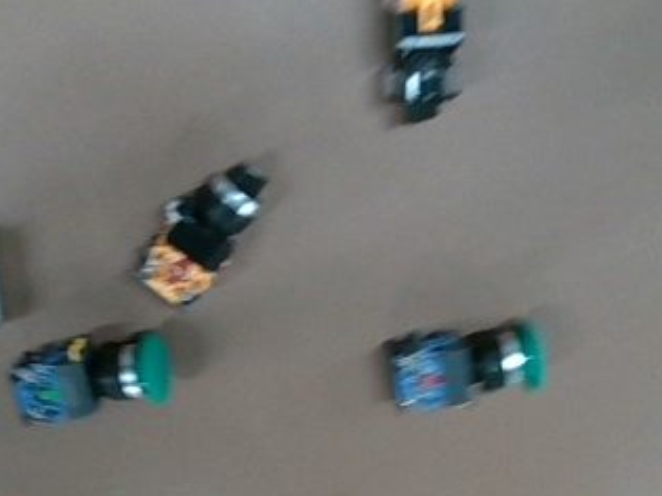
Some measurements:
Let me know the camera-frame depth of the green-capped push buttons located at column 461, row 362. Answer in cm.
42.8

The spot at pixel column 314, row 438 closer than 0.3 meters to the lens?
No.

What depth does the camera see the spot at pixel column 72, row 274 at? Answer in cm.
42.1

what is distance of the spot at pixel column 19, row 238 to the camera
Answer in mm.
413

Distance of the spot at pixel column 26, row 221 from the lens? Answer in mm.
410

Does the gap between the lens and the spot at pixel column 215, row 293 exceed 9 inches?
Yes.

